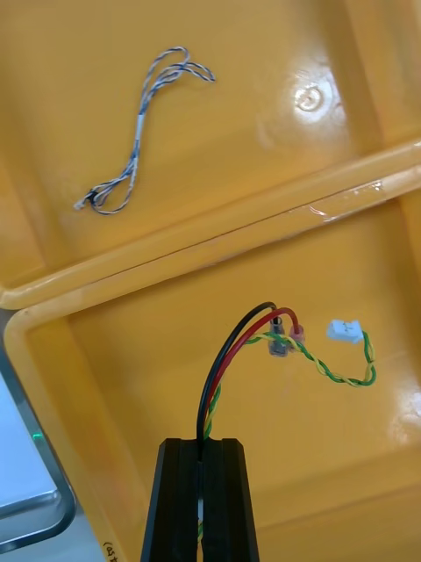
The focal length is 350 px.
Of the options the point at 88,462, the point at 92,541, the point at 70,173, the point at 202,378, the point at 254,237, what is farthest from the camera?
the point at 92,541

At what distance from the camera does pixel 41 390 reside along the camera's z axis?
0.823ft

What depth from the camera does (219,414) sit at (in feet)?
1.047

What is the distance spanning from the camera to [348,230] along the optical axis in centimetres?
28.9

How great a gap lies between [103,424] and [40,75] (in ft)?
0.985

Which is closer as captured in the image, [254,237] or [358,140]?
[254,237]

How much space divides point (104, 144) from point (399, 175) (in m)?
0.222

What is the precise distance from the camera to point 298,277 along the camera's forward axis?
297 mm

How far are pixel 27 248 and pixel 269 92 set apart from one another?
0.233 meters

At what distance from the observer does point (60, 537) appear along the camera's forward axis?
351 mm

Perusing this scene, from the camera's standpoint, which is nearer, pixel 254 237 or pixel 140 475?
pixel 254 237

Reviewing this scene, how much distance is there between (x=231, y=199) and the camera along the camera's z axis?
0.947 feet

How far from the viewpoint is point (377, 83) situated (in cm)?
26.8

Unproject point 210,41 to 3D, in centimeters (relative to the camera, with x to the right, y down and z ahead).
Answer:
(0.5, -18.8, 27.0)

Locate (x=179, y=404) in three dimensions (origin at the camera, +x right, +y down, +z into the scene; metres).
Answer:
(-0.022, 0.114, 0.319)

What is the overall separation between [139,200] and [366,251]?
0.196 m

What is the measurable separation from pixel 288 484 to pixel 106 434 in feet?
0.584

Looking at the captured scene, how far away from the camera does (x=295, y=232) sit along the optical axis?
8.96 inches

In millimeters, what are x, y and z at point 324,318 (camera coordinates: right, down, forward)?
(105, 33, 301)

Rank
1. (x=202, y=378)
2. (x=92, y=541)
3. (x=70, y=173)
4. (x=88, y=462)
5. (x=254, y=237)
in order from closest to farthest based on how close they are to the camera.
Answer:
1. (x=254, y=237)
2. (x=88, y=462)
3. (x=70, y=173)
4. (x=202, y=378)
5. (x=92, y=541)

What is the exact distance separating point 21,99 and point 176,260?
0.195 meters

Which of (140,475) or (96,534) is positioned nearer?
(96,534)

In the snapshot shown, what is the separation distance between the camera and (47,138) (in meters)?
0.286
